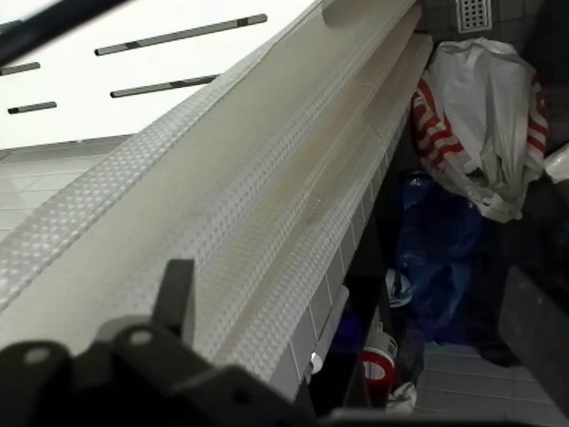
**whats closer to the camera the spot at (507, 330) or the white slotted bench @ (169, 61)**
spot at (507, 330)

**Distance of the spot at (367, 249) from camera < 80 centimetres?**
No

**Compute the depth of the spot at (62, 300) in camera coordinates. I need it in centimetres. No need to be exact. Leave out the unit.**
33

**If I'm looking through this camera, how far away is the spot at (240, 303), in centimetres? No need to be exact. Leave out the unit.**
53

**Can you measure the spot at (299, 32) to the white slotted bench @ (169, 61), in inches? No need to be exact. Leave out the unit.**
14

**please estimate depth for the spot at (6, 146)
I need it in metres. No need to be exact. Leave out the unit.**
1.43

